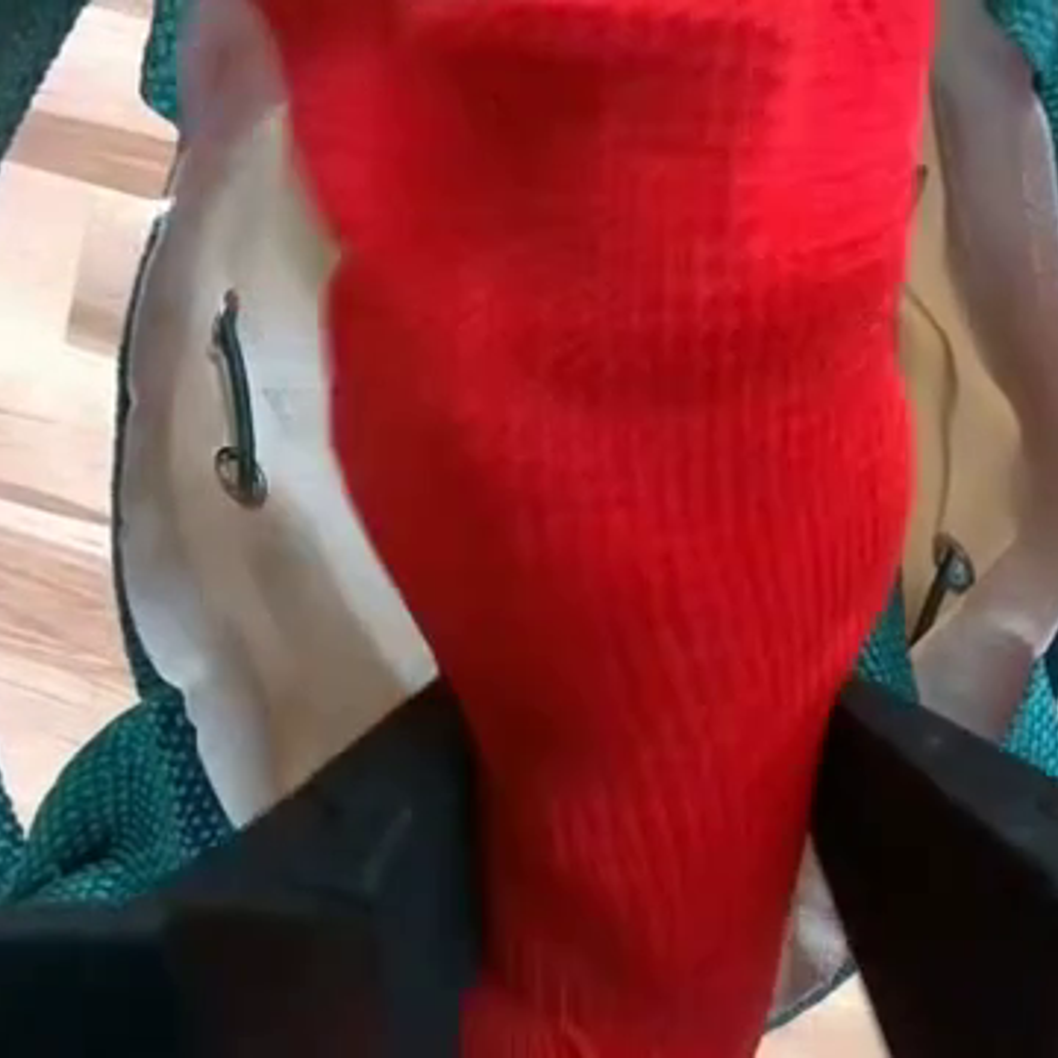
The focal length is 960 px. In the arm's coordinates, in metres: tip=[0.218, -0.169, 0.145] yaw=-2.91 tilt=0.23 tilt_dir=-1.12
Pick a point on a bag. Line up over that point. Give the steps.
Bag: pixel (216, 636)
Going straight down, the gripper lands at: (665, 691)
Offset right in the picture ≈ -0.057 m
Offset up in the picture ≈ 0.003 m
Picture right, in the arm's axes = (cos(yaw), sin(yaw)) = (cos(-2.91), sin(-2.91)) = (-0.973, -0.230)
Picture up, in the arm's axes = (-sin(yaw), cos(yaw)) = (0.230, -0.973)
Move = offset right × picture right + offset up × picture up = -0.057 × (-0.973, -0.230) + 0.003 × (0.230, -0.973) = (0.056, 0.010) m
Goal = tip + move = (0.218, -0.169) + (0.056, 0.010) = (0.274, -0.159) m
Length of the move = √(0.056² + 0.010²) = 0.057 m
Lined up to begin with (within 0.02 m)? 0.057 ≥ 0.02, so no
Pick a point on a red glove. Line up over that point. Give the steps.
Red glove: pixel (624, 442)
Going straight down, the gripper lands at: (665, 691)
Offset right in the picture ≈ -0.005 m
Offset up in the picture ≈ 0.030 m
Picture right, in the arm's axes = (cos(yaw), sin(yaw)) = (cos(-2.91), sin(-2.91)) = (-0.973, -0.230)
Picture up, in the arm's axes = (-sin(yaw), cos(yaw)) = (0.230, -0.973)
Move = offset right × picture right + offset up × picture up = -0.005 × (-0.973, -0.230) + 0.030 × (0.230, -0.973) = (0.012, -0.028) m
Goal = tip + move = (0.218, -0.169) + (0.012, -0.028) = (0.230, -0.197) m
Length of the move = √(0.012² + (-0.028)²) = 0.030 m
Lined up to begin with (within 0.02 m)? 0.030 ≥ 0.02, so no
